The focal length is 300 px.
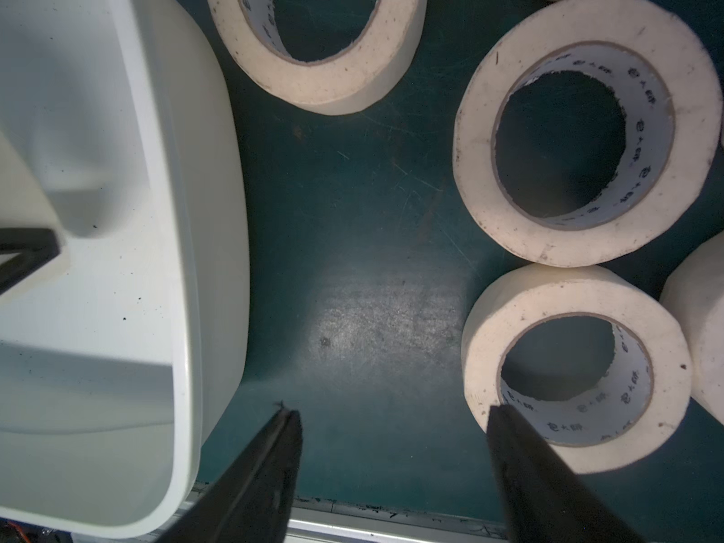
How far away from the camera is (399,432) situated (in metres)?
0.242

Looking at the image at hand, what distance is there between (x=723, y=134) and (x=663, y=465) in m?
0.204

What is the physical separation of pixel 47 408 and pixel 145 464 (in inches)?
4.88

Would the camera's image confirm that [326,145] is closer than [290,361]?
Yes

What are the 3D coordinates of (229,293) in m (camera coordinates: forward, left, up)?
(0.190, 0.079, -0.012)

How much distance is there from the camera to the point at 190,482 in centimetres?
17.9

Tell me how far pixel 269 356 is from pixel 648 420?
9.93 inches

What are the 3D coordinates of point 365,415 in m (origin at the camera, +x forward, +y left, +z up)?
(0.246, -0.004, -0.107)

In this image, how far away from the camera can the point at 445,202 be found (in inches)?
7.64

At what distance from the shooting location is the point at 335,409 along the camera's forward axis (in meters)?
0.251

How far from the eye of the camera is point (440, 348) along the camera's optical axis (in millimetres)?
218

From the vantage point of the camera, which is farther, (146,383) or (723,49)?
(146,383)

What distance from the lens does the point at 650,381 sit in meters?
0.155

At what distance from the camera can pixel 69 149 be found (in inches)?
9.78

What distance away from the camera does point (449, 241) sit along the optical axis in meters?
0.199

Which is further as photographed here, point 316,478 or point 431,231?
point 316,478

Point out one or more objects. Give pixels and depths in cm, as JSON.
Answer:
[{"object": "mat", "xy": [368, 211], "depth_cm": 20.7}]

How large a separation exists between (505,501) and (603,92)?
199 mm
